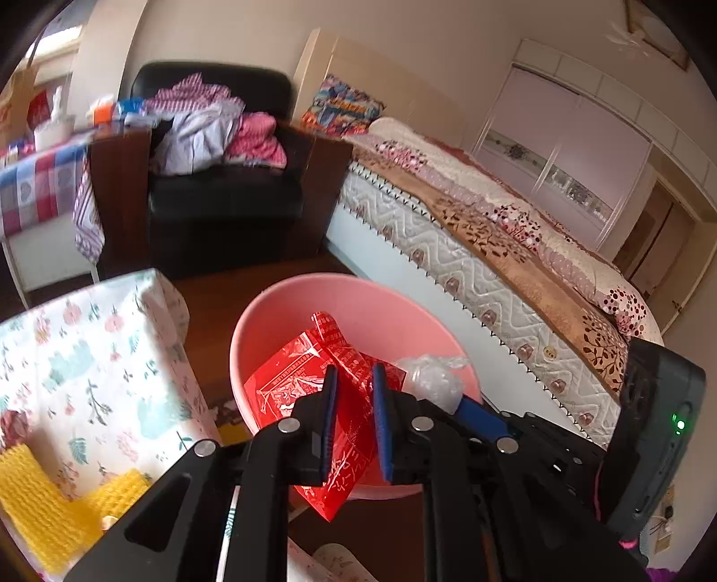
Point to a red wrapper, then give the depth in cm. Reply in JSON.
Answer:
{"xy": [351, 425], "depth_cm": 11.6}

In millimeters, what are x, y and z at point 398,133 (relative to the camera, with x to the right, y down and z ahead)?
(207, -840, 1165)

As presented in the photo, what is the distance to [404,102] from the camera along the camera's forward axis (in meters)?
1.539

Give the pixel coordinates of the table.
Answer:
[80, 358]

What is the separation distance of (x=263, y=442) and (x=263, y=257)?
1.044 m

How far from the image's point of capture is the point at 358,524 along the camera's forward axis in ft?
1.635

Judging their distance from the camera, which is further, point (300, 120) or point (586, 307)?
point (300, 120)

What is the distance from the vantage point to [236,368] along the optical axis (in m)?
0.169

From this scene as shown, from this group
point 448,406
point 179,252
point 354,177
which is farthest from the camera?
point 354,177

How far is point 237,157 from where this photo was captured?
83.1cm

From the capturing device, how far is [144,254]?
2.170ft

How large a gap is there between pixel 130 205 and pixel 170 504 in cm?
83.4

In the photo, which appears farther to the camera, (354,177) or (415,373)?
(354,177)

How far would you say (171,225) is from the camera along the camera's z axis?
2.179ft

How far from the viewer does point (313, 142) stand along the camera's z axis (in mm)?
829

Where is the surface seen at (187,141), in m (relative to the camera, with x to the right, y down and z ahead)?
(-0.530, -0.508, 0.632)

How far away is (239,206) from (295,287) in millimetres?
690

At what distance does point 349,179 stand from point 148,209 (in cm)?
75.1

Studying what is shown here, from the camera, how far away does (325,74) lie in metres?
1.098
